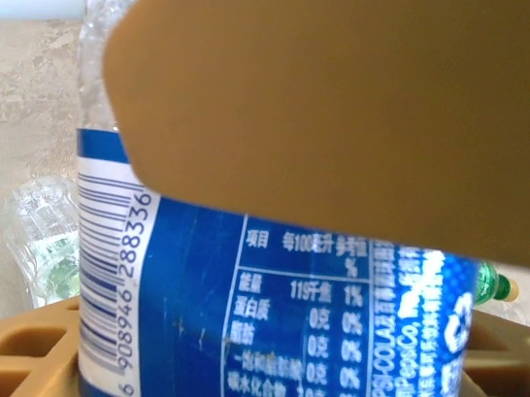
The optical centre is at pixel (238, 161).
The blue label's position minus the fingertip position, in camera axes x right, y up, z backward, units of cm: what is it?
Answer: [0.1, 1.6, 4.7]
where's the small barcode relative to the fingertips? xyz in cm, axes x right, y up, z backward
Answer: [-2.0, 2.9, 4.1]
